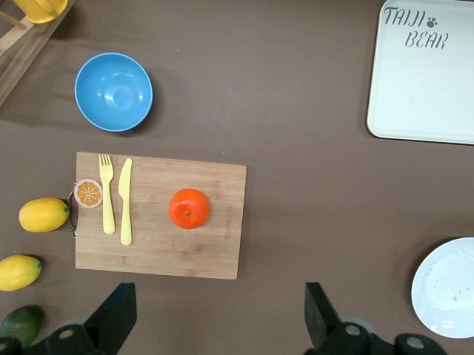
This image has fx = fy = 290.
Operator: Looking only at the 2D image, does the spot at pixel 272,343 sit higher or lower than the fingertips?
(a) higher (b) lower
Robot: (b)
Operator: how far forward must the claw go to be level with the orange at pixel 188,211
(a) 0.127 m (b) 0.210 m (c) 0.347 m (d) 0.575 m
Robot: (c)
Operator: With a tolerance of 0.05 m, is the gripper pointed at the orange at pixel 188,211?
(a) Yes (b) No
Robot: (b)
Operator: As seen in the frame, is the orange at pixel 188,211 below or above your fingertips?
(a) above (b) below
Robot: (a)
